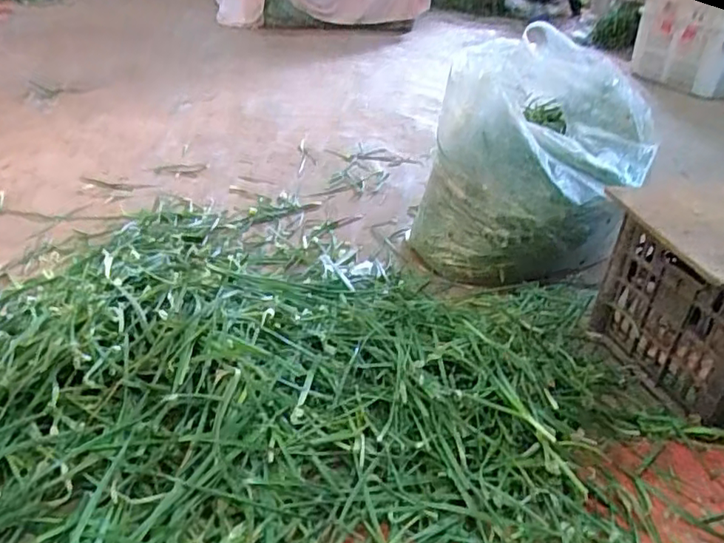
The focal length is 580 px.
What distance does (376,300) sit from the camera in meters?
1.172

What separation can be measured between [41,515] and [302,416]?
0.354 m

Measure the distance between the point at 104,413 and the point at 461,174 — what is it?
83.6 cm

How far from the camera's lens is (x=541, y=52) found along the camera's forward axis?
156.0cm

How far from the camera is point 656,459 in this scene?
89.6 centimetres

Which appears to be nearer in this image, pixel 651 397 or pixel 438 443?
pixel 438 443

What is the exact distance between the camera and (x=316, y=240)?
1.435m

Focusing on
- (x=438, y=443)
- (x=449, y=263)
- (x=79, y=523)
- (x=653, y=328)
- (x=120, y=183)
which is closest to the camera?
(x=79, y=523)

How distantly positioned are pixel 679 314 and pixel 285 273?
0.778 metres

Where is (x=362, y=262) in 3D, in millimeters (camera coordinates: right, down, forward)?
(2, -20, 1351)

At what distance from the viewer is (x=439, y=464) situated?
824 millimetres

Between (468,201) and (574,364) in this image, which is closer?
(574,364)

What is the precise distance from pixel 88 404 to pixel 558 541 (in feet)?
2.267

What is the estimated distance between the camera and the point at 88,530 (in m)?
0.716

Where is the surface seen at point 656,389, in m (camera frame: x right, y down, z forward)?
(0.525, 0.210, 1.039)

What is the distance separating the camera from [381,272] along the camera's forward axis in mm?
1326

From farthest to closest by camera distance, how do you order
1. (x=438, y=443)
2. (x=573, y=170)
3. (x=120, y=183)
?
(x=120, y=183), (x=573, y=170), (x=438, y=443)

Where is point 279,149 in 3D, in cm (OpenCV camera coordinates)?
(-27.5, -40.6, 193.1)

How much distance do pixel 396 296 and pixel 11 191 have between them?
3.850 feet

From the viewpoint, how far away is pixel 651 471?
2.875 feet

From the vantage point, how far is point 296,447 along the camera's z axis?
0.829 metres

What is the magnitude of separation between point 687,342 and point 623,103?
712 millimetres

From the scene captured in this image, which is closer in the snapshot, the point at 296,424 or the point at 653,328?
the point at 296,424
